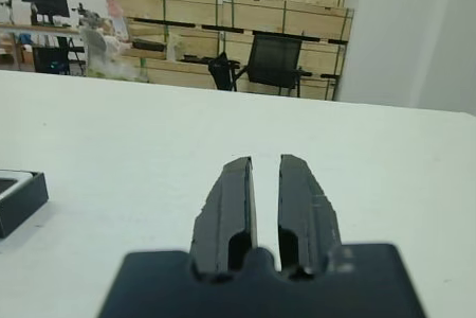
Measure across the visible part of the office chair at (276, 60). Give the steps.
Real size ≈ 40.9 cm
Edge pixels: (270, 85), (284, 35)
Size in pixels = √((284 − 270)² + (85 − 35)²) = 52 px
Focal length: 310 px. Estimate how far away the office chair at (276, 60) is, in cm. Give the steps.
Depth = focal length × real size / size in pixels = 310 × 40.9 / 52 = 243.8 cm
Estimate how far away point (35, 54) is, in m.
3.323
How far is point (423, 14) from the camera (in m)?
2.520
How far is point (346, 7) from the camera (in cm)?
273.4
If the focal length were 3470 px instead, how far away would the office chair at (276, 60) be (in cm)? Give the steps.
Depth = focal length × real size / size in pixels = 3470 × 40.9 / 52 = 2729.3 cm
